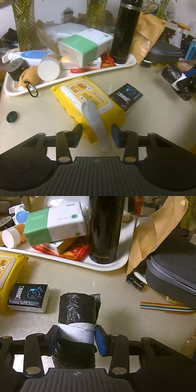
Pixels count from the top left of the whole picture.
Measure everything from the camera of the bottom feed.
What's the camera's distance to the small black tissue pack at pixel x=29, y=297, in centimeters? 24.9 centimeters
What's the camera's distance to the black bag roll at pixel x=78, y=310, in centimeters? 14.0 centimeters
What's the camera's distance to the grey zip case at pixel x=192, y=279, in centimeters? 18.5 centimeters
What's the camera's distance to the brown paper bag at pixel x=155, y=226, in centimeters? 23.1 centimeters
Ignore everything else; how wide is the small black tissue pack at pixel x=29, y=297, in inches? 2.0 inches
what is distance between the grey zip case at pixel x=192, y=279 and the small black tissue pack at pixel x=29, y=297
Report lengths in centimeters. 28.1 centimeters
